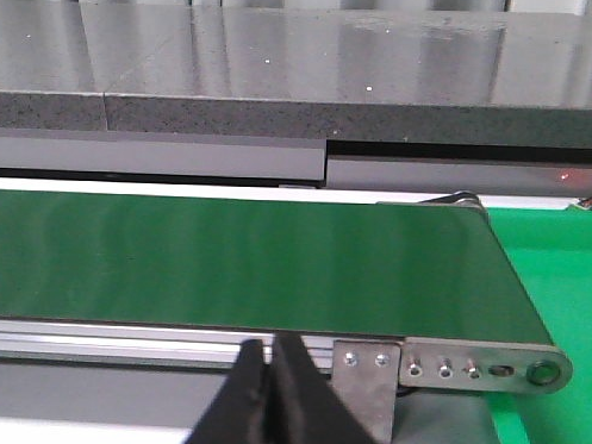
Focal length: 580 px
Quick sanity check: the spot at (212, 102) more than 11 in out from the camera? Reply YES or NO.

YES

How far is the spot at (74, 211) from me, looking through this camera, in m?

About 0.403 m.

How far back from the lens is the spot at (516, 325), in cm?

Approximately 30.0 cm.

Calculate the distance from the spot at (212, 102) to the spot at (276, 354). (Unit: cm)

Roughly 48.3 cm.

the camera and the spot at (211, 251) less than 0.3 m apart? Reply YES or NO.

NO

